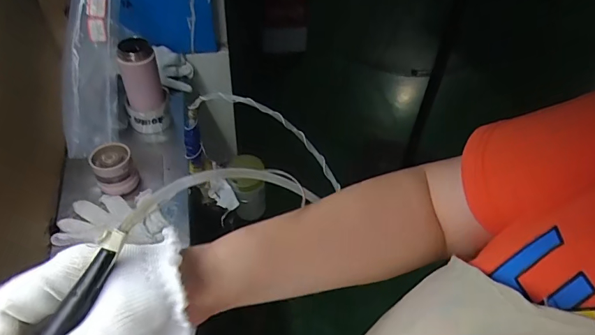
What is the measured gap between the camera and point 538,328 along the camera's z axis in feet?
0.598

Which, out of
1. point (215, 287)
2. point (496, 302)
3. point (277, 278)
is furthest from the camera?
point (277, 278)

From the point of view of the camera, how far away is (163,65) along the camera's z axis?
963 millimetres

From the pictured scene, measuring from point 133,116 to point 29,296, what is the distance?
2.146 feet

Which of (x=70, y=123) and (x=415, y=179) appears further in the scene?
(x=70, y=123)

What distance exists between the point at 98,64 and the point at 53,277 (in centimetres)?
60.4

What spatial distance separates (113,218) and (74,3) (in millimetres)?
362

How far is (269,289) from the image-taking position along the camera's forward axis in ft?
0.961

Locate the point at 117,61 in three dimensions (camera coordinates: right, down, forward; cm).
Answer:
(-31.9, -18.9, 75.8)

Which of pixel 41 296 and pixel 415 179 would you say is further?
pixel 415 179

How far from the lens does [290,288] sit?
11.89 inches

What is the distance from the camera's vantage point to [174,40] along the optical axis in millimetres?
1025

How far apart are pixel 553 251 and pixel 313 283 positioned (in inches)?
6.50

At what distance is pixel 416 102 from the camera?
2.229 metres

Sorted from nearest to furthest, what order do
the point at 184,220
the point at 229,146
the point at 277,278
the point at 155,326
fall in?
the point at 155,326
the point at 277,278
the point at 184,220
the point at 229,146

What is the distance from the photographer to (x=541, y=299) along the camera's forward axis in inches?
7.64

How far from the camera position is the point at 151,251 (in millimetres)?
249

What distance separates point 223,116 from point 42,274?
0.946 metres

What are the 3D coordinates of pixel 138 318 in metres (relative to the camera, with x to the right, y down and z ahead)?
(-0.083, 0.079, 0.222)

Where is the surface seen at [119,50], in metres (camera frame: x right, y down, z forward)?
(-0.309, -0.203, 0.743)

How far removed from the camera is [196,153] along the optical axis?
0.712m

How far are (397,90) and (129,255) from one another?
2020mm

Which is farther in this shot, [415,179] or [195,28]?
[195,28]
